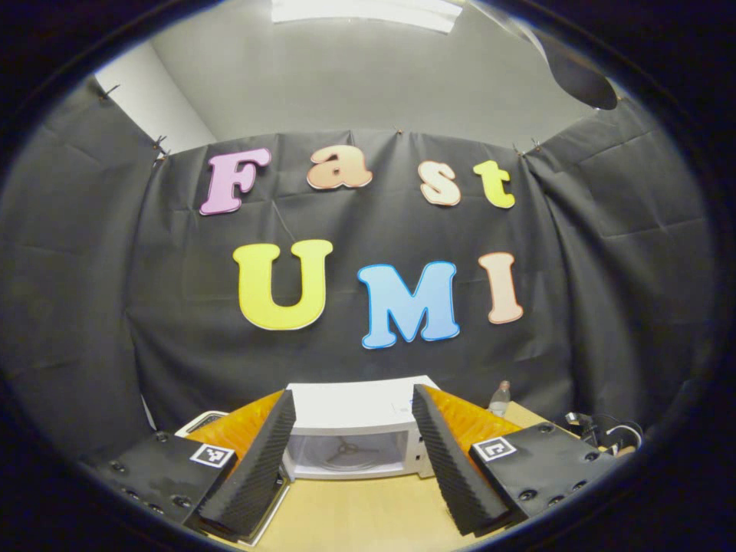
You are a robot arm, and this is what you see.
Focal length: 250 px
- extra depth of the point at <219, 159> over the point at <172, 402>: 24.4 cm
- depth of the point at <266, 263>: 78.5 cm
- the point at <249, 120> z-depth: 174.8 cm
